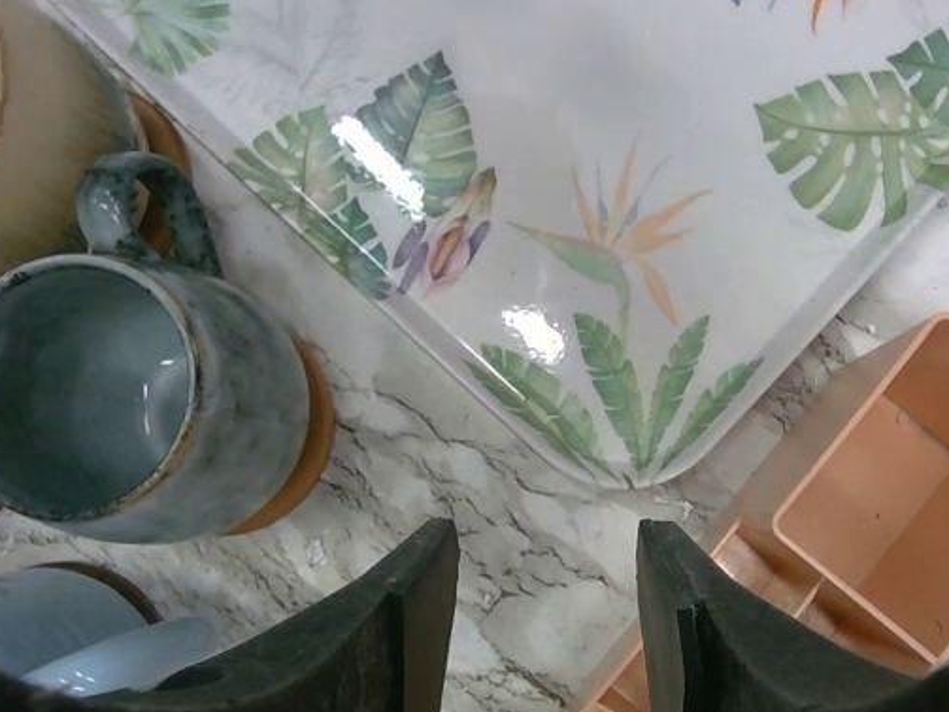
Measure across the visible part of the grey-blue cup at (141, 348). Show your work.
True span ≈ 12.6 cm
Edges: (141, 153), (141, 541)
Span in pixels = 541 - 153 = 388 px
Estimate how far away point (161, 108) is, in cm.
31.3
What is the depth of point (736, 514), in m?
0.269
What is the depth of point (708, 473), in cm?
30.3
